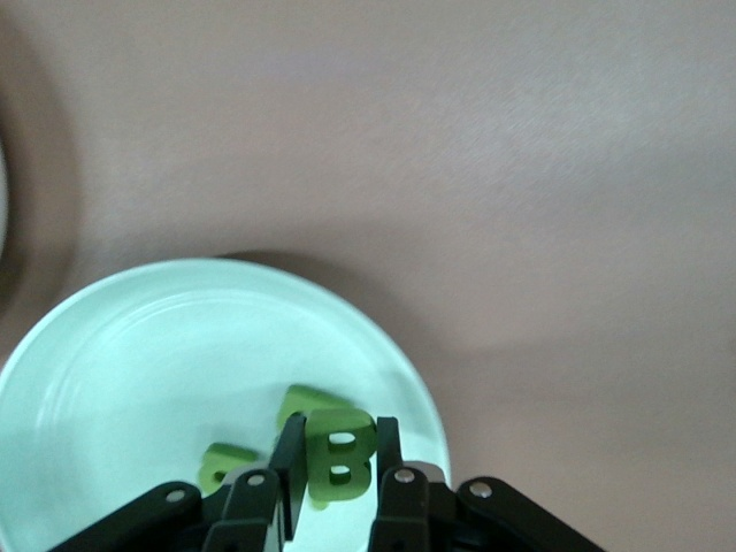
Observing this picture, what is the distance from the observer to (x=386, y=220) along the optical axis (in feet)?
0.65

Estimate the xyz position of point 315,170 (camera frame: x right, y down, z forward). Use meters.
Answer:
(-0.024, -0.047, 0.193)

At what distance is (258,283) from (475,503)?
11.5cm

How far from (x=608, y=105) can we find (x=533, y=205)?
52 mm

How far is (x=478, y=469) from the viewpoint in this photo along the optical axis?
0.717 ft

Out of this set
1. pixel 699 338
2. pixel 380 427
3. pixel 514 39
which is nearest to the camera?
pixel 380 427

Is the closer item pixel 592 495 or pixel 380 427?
pixel 380 427

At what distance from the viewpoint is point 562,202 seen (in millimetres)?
196

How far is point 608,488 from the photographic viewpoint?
0.722 feet

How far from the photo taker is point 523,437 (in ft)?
0.71

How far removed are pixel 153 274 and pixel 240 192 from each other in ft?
0.17

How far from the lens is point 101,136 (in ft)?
0.63

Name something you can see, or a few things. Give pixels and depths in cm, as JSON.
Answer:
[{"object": "mint green plate", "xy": [138, 357], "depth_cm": 20.0}]

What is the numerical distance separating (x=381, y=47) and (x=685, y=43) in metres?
0.13

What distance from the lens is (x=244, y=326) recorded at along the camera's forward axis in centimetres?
19.6

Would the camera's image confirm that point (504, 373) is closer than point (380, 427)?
No

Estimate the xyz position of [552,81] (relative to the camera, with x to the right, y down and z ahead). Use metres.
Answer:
(0.077, -0.083, 0.187)

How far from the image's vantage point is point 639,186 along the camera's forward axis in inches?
7.65
